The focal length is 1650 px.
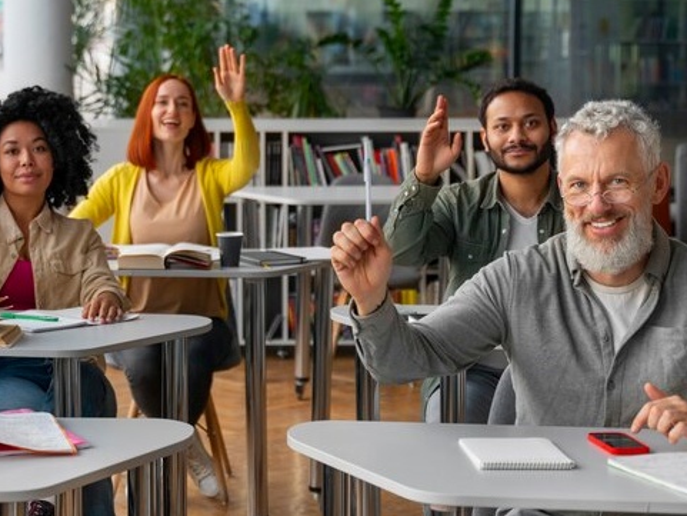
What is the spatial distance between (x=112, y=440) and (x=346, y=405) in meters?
4.18

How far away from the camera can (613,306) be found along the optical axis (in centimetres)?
284

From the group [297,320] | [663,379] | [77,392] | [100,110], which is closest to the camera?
[663,379]

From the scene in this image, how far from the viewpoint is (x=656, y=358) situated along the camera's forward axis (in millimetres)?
2782

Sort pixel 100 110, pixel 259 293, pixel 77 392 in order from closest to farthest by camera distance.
pixel 77 392 → pixel 259 293 → pixel 100 110

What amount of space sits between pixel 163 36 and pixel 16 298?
191 inches

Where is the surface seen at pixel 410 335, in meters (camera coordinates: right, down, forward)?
(0.11, 0.13, 2.81)

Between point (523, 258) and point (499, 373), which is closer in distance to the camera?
point (523, 258)

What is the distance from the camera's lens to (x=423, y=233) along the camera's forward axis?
13.4ft

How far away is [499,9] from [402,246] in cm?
681

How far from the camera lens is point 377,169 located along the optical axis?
7911 mm

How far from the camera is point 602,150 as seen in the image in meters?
2.83

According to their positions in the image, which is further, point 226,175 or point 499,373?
point 226,175

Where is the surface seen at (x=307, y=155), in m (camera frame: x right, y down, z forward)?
(-0.18, -0.51, 8.11)

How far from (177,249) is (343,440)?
2087 millimetres

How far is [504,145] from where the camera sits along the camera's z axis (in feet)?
13.3

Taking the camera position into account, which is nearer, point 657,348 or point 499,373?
point 657,348

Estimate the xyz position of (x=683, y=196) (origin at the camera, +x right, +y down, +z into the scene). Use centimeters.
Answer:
(200, -36, 983)

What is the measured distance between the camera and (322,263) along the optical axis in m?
5.01

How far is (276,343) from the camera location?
791 centimetres

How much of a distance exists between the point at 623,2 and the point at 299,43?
7.15ft

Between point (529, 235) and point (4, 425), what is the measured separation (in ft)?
5.96

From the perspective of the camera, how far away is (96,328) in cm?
372
